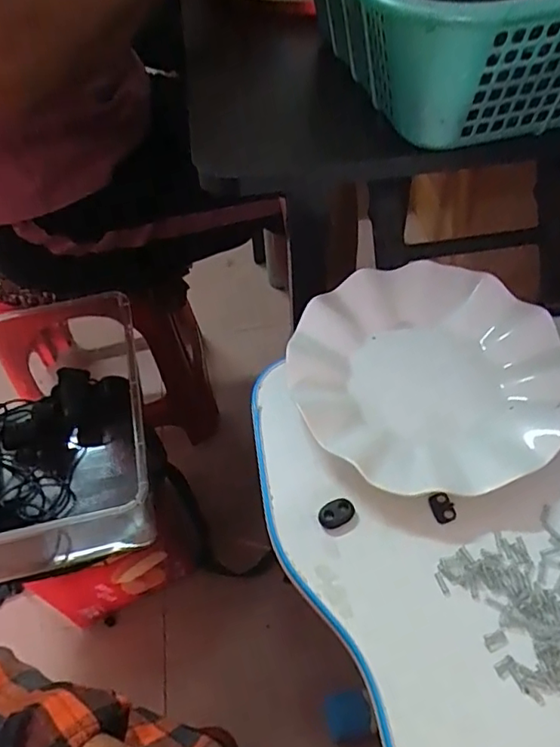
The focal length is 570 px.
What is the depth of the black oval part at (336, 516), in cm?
33.3
